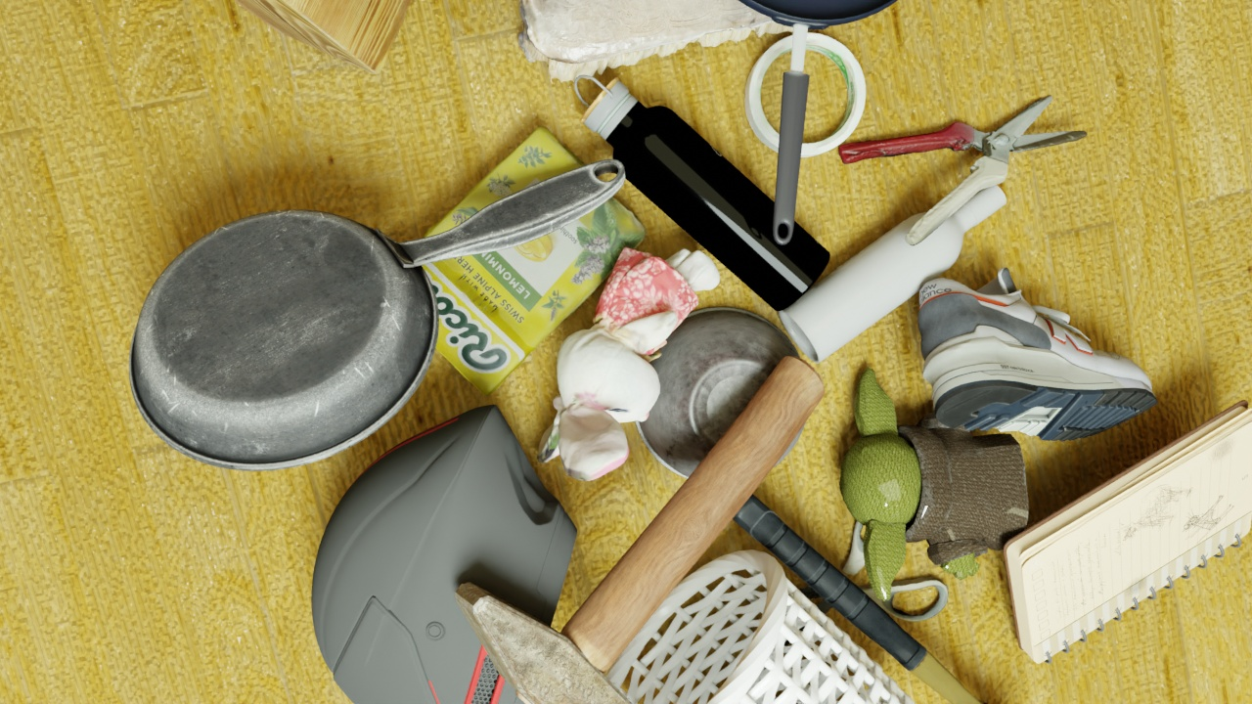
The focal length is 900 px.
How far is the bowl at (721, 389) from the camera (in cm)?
69.7
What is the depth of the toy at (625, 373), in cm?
65.5
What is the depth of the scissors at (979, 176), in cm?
70.6
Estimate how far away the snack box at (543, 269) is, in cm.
68.1
